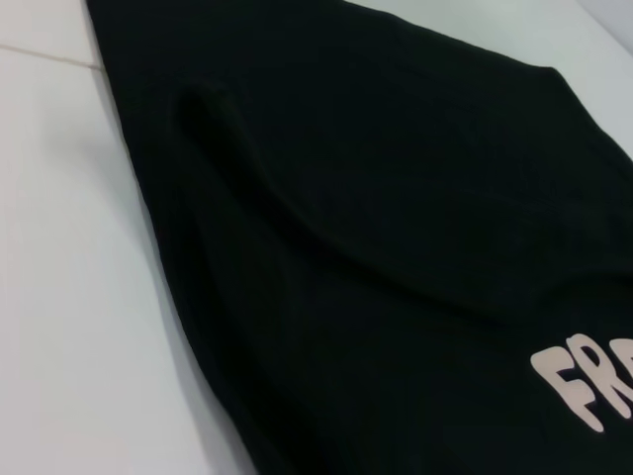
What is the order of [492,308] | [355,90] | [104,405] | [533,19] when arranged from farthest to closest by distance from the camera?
[533,19] → [355,90] → [492,308] → [104,405]

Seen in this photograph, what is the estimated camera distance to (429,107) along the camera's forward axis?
0.46 meters

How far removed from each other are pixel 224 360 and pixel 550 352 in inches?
7.62

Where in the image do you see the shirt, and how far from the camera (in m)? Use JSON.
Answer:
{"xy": [376, 228], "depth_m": 0.329}

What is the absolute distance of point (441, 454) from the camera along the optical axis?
249 mm

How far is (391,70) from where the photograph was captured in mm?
464

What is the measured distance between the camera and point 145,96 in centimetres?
30.5

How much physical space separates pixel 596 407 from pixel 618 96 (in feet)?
1.94

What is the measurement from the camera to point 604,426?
0.31 meters

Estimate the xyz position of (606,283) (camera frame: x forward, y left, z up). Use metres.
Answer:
(0.414, -0.202, -0.029)

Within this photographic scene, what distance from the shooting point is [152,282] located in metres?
0.23

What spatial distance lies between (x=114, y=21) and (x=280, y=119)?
105 millimetres

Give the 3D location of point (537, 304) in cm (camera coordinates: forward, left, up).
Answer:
(35.3, -13.2, -3.7)

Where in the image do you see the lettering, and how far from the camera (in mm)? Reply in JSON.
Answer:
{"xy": [583, 387], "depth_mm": 325}

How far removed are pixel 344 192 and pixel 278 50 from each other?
12.6 centimetres

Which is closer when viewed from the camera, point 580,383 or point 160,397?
point 160,397

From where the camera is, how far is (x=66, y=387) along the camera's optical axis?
0.19 m

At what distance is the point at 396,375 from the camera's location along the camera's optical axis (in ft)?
0.87

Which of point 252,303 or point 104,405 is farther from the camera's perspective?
point 252,303
